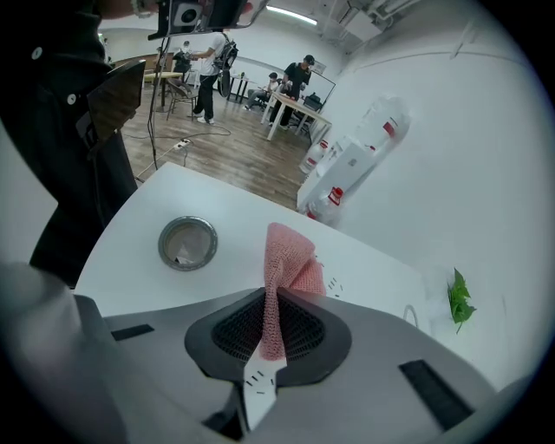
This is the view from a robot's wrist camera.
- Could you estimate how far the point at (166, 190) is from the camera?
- 15.6cm.
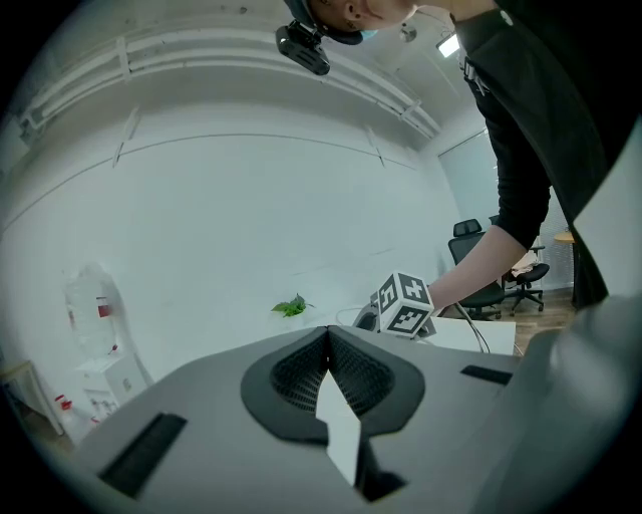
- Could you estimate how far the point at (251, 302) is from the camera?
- 81.7cm.
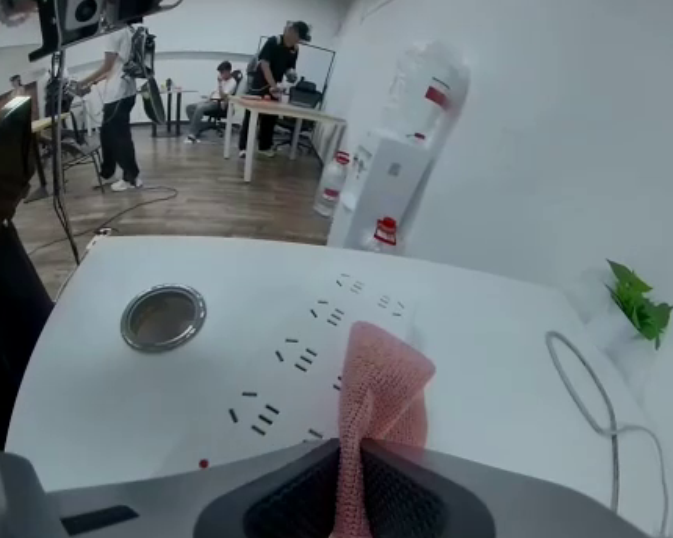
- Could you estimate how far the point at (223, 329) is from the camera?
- 17.6cm.
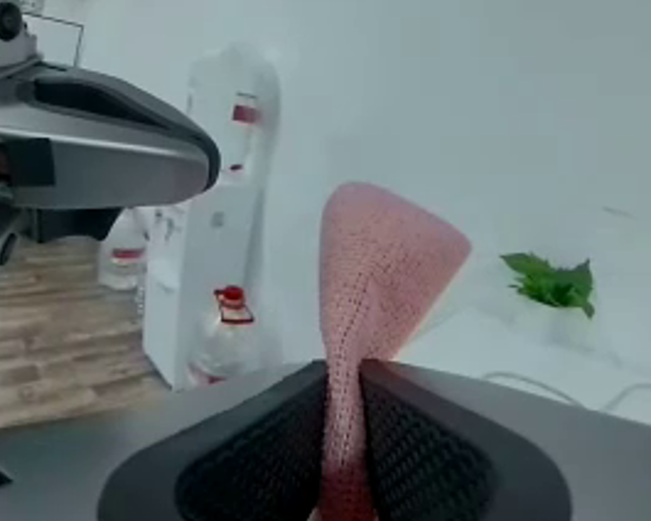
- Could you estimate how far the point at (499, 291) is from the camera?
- 87.9cm.
